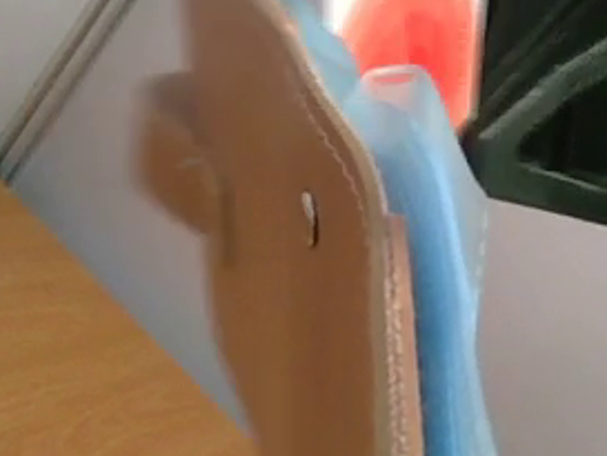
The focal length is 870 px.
[request] Tell me the distance between the camera and the spot at (554,10).
[reply] The photo places the spot at (554,10) at a depth of 8.7 inches.
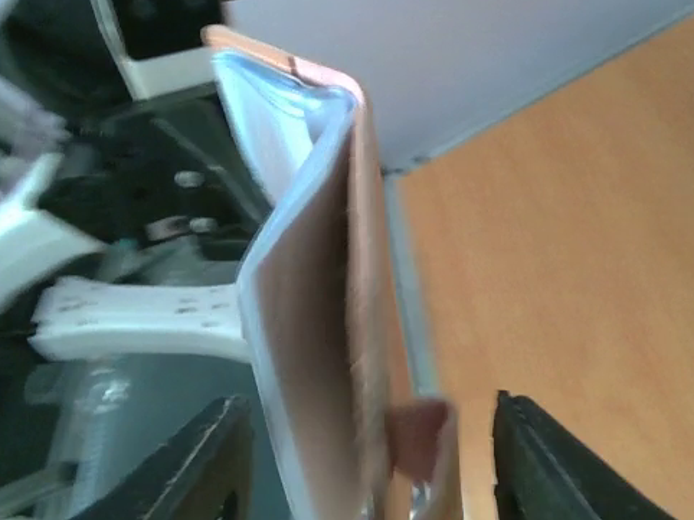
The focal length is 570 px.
[request] Tell me the distance between the camera and the spot at (657,244).
[reply] The photo places the spot at (657,244) at a depth of 18.7 inches.
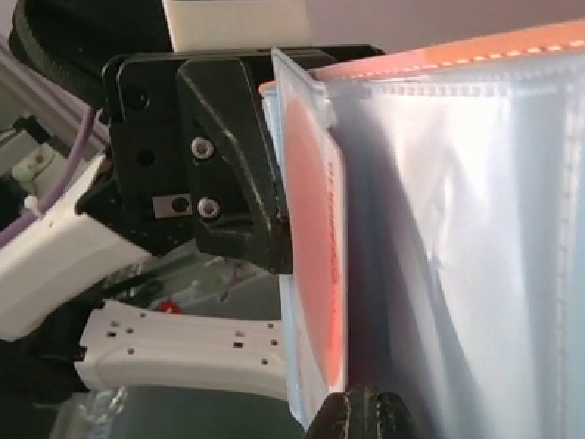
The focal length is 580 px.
[request] Tell me the distance between the camera and the spot at (25,271).
[reply] The photo places the spot at (25,271) at a depth of 15.5 inches.
